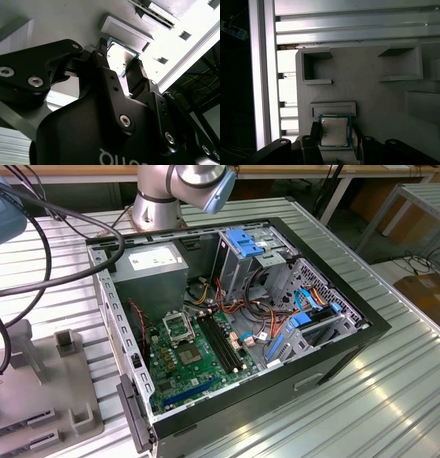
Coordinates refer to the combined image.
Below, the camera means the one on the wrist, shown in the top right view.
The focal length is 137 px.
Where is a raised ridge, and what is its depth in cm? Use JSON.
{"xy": [333, 109], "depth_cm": 17.1}
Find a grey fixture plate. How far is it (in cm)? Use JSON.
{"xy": [371, 89], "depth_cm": 17.8}
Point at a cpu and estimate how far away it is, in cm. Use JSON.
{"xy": [334, 130], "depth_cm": 15.5}
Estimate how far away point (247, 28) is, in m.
1.036
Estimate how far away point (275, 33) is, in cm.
19.0
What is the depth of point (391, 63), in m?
0.176
